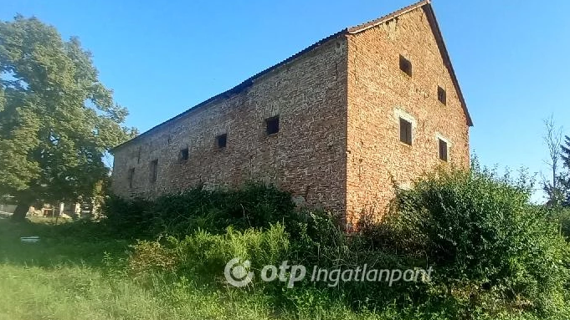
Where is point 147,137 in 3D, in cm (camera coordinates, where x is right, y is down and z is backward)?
(-699, -108, -1857)

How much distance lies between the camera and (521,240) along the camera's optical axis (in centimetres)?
568

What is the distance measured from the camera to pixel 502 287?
212 inches

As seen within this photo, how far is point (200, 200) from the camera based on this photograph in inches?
483

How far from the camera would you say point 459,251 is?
5.74m

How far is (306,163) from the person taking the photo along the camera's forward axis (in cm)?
956

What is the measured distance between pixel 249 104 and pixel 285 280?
721 centimetres

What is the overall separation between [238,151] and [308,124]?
3.38m

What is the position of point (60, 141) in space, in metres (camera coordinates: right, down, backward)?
(-11.62, -0.84, -19.37)

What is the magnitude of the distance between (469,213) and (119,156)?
20.7 meters

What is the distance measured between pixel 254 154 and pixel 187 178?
4.58m

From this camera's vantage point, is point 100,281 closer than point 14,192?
Yes

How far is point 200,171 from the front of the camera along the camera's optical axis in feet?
45.8

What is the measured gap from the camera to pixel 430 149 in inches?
462

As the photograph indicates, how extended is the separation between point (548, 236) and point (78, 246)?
45.4 ft

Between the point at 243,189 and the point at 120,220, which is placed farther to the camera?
the point at 120,220

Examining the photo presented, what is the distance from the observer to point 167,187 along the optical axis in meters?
15.9

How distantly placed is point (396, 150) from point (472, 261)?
5022mm

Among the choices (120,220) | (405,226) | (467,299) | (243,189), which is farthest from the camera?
(120,220)

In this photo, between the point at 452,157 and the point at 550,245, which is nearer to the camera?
the point at 550,245

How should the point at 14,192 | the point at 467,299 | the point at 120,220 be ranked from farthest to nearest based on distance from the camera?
the point at 14,192
the point at 120,220
the point at 467,299

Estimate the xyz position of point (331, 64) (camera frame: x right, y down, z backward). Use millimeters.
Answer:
(1417, -2709, -9660)

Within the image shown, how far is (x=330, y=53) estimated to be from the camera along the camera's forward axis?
9.81m
